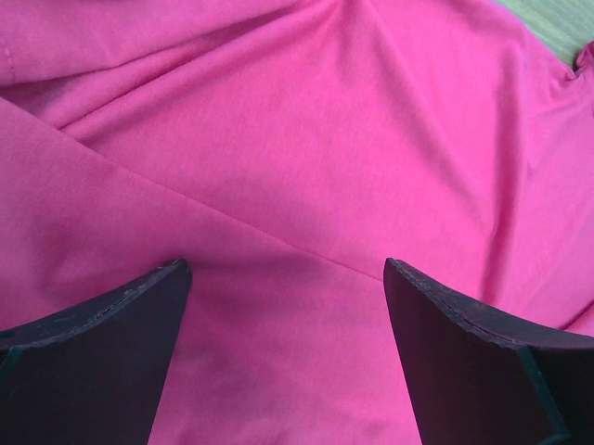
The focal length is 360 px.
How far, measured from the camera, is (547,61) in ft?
0.793

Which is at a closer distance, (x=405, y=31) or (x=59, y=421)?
(x=59, y=421)

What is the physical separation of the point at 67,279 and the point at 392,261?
123 mm

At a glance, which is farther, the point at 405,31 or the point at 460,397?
the point at 405,31

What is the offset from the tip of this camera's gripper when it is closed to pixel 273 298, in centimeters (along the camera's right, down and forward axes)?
(-0.6, 1.6, 1.9)

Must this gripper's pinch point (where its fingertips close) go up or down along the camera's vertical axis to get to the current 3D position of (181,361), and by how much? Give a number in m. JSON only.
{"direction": "down", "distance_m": 0.039}

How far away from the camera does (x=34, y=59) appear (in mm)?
111

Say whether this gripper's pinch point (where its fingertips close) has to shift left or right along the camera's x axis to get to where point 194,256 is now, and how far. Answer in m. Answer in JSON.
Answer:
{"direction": "left", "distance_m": 0.038}

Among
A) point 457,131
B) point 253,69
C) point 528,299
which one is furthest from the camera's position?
point 528,299

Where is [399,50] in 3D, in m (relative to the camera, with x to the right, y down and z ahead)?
(0.053, -0.094, 0.191)

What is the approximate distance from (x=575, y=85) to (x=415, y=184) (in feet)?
0.527

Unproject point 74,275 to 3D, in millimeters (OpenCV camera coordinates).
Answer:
(-83, 18, 134)

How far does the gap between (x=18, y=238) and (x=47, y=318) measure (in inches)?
2.20

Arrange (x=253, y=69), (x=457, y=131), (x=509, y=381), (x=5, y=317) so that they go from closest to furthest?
(x=509, y=381) → (x=5, y=317) → (x=253, y=69) → (x=457, y=131)

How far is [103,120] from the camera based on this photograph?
0.419 feet

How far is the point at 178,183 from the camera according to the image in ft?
0.485

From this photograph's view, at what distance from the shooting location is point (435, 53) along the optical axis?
0.205 meters

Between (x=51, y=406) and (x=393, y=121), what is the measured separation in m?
0.182

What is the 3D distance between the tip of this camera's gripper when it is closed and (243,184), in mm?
41

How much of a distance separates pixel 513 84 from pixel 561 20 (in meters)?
0.081

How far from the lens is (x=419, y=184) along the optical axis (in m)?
0.203

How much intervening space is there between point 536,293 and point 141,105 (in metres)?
0.274

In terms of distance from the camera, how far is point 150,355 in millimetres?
113

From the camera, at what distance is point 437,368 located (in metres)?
0.095

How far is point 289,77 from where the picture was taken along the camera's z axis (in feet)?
0.547

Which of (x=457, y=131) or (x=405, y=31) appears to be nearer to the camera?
(x=405, y=31)

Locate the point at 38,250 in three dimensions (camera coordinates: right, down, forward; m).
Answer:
(-0.093, 0.008, 0.128)
